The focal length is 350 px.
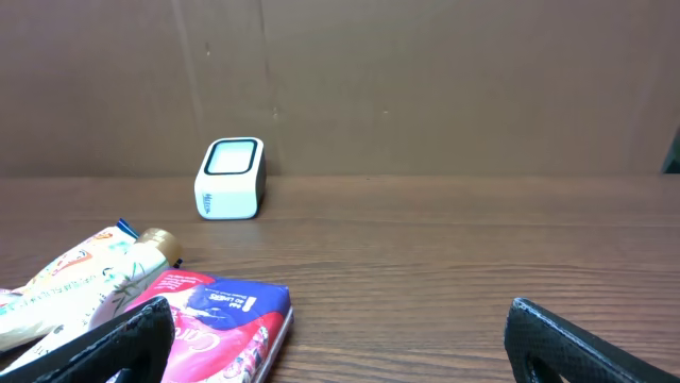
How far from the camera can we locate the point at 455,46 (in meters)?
0.536

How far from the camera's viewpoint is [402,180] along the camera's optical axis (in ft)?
2.006

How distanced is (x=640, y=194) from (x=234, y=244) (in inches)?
24.10

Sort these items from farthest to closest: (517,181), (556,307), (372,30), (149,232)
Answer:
1. (517,181)
2. (372,30)
3. (149,232)
4. (556,307)

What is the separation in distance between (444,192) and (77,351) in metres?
0.549

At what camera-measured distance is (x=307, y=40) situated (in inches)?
21.77

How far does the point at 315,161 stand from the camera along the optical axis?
64.4 cm

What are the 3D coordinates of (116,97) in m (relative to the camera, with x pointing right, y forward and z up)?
(-0.404, 0.625, 0.170)

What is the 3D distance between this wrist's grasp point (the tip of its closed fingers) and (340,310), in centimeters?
25.9

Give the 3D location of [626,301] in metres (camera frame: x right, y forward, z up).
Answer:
(0.282, 0.332, -0.108)

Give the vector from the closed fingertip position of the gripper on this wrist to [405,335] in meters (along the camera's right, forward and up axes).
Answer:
(0.062, 0.213, -0.096)

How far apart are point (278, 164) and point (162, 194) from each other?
0.211 m

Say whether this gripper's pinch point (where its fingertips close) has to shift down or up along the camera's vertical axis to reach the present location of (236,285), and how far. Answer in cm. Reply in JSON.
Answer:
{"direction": "down", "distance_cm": 4.7}

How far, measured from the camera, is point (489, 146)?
60.1 cm

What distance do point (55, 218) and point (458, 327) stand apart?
1.981 feet

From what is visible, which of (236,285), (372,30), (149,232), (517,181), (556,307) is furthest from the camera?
(517,181)

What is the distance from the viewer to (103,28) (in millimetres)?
573

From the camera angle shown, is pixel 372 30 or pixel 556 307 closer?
pixel 556 307

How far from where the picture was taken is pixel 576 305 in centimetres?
33.0

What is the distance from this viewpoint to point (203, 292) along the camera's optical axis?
0.288 meters

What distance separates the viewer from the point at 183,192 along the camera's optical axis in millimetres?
609

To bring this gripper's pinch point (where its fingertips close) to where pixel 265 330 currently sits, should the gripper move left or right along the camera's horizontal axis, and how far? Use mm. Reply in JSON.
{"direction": "left", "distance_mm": 54}

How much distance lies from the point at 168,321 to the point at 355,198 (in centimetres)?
47.1

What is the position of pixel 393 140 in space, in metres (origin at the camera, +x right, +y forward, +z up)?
(0.101, 0.613, 0.087)

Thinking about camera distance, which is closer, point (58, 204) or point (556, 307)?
point (556, 307)

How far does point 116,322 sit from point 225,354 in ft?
0.594
